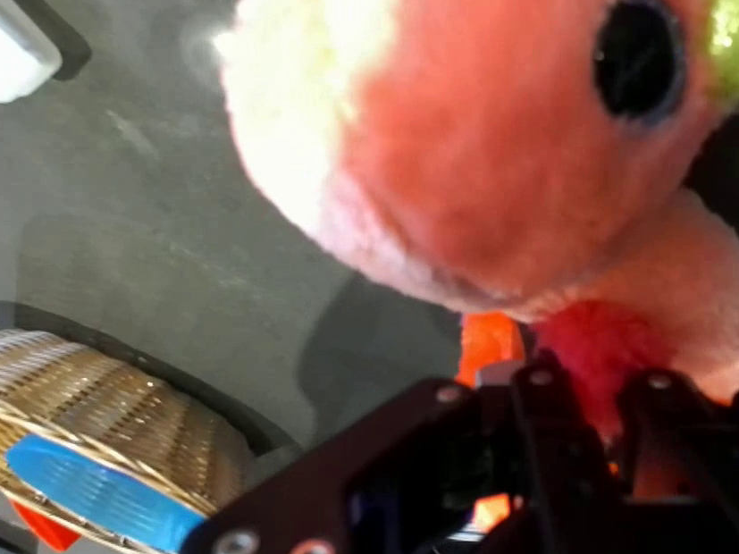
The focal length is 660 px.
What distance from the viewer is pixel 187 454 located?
326mm

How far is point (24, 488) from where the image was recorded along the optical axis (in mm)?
431

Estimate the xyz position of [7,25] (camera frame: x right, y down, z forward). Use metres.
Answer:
(-0.097, -0.068, 0.191)

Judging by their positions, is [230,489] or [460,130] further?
[230,489]

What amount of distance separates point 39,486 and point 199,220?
0.768ft

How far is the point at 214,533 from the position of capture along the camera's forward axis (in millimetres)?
89

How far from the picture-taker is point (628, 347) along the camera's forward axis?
0.130m

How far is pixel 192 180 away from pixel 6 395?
15.8 cm

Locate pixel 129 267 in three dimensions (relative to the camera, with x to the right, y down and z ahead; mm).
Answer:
(-100, -4, 291)

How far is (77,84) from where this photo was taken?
0.219m

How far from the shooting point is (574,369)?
0.131 meters

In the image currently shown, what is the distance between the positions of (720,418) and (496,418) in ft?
0.128

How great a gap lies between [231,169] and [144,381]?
176 mm

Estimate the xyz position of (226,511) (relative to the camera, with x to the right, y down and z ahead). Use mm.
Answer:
(-19, 32, 93)

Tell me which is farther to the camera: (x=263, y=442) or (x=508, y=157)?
(x=263, y=442)

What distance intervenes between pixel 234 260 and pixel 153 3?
0.098m

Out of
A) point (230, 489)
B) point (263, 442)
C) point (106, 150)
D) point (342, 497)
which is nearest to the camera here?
point (342, 497)

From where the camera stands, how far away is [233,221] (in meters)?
0.237

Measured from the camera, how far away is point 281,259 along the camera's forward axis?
241 millimetres

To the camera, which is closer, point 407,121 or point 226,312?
point 407,121

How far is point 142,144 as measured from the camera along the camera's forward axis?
0.745 ft

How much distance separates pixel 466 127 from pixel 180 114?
0.131m

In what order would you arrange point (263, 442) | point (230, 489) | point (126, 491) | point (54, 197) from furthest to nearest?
point (126, 491)
point (263, 442)
point (230, 489)
point (54, 197)
